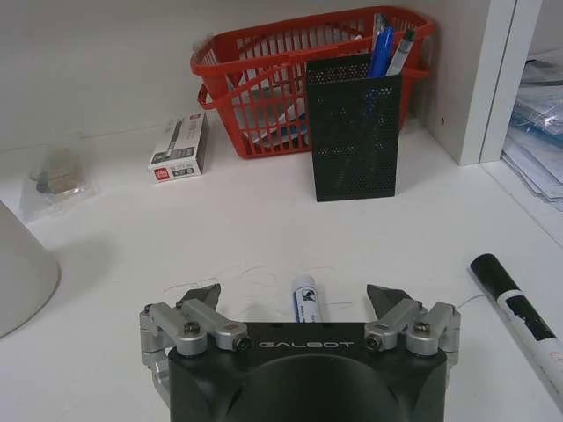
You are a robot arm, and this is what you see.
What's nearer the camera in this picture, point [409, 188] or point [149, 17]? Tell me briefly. Point [409, 188].
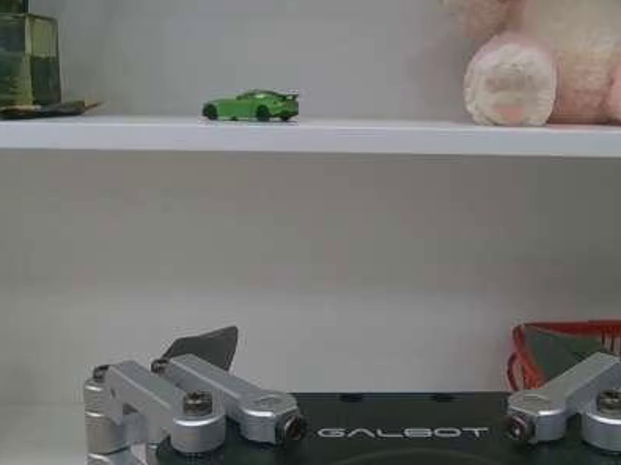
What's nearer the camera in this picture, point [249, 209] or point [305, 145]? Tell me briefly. Point [305, 145].
